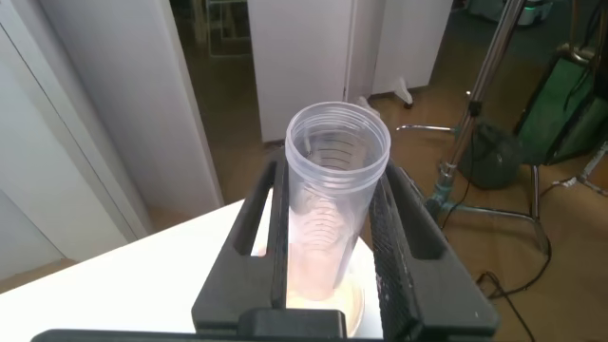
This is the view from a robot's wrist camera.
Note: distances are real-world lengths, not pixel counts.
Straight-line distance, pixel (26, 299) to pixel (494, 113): 204.0cm.
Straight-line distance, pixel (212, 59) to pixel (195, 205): 147.8cm.
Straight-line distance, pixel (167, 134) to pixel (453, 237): 103.1cm.
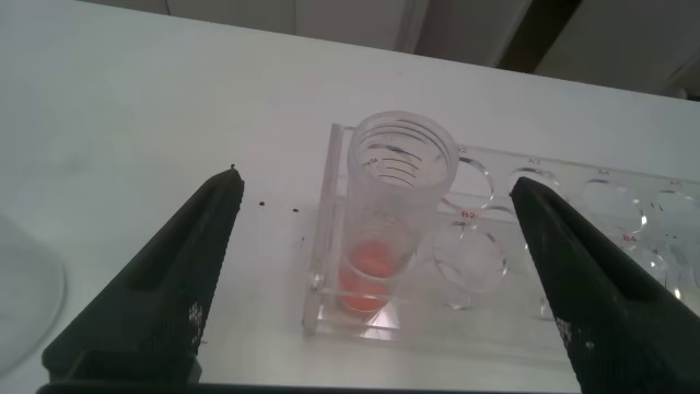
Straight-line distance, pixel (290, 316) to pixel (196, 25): 24.8cm.
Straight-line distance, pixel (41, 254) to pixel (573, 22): 144.2cm.
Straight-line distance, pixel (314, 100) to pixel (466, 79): 13.3cm.
